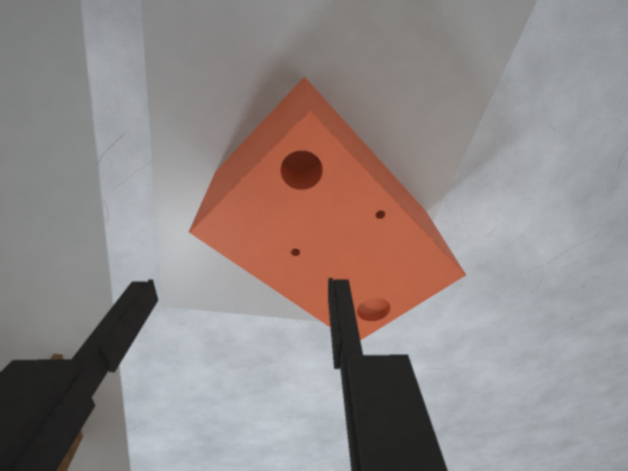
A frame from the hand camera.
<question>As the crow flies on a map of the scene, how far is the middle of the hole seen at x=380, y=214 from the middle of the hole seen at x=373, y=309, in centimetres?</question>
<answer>6.9</answer>
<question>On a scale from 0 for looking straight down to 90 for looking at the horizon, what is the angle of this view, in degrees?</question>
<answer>35</answer>
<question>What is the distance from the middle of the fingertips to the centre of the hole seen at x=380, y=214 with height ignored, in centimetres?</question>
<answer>6.4</answer>
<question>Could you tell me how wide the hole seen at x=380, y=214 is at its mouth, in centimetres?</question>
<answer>0.5</answer>
